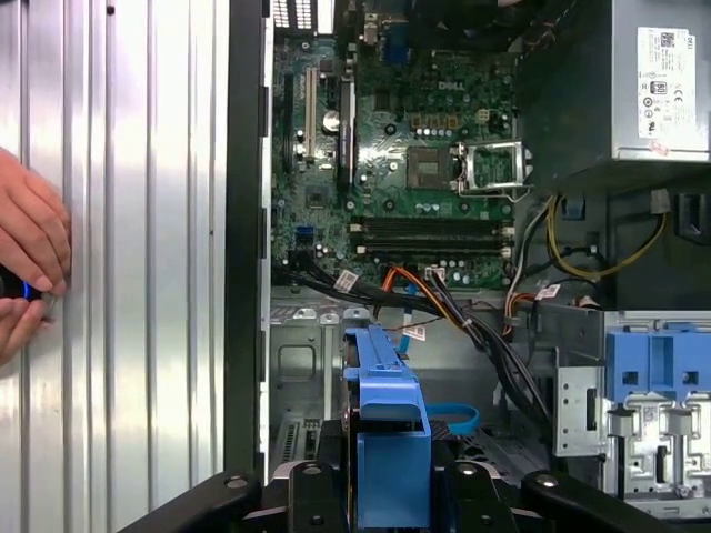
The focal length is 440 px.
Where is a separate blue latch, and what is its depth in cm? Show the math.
Pixel: (664, 361)
Endpoints: (657, 331), (659, 394)
Size in pixels = sqrt((659 - 657)**2 + (394 - 331)**2) = 63 px
Actual size ~ 4.2 cm
Depth = focal length * actual size / size in pixels = 440 * 4.2 / 63 = 29.3 cm
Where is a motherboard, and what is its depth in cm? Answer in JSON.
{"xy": [398, 166], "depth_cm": 43.4}
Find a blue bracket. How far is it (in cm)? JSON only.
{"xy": [393, 458], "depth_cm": 12.4}
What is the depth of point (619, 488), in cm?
30.0
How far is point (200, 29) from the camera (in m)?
0.441
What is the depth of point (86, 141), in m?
0.431
